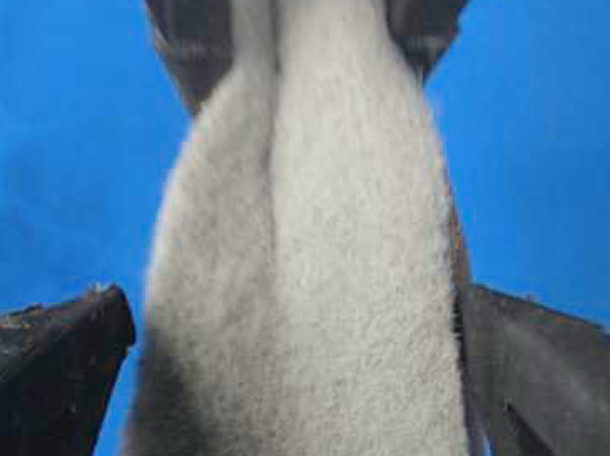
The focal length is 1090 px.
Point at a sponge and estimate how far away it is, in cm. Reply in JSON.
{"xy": [303, 431], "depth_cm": 15.1}
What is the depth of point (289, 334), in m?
0.16
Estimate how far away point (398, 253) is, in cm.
16.0
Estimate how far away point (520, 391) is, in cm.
13.2
